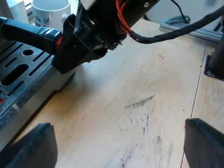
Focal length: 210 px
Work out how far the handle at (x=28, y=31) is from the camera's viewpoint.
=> From the lens, the handle at (x=28, y=31) is about 25.7 centimetres away.
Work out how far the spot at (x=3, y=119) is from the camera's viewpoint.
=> From the lens, the spot at (x=3, y=119) is about 29.1 centimetres away.
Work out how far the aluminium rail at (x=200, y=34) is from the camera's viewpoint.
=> From the lens, the aluminium rail at (x=200, y=34) is about 56.5 centimetres away.
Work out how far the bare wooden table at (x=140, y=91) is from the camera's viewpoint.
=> From the lens, the bare wooden table at (x=140, y=91) is about 42.8 centimetres away.
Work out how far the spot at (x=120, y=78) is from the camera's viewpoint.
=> From the lens, the spot at (x=120, y=78) is about 44.9 centimetres away.
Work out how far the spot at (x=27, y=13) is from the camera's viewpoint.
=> From the lens, the spot at (x=27, y=13) is about 56.1 centimetres away.
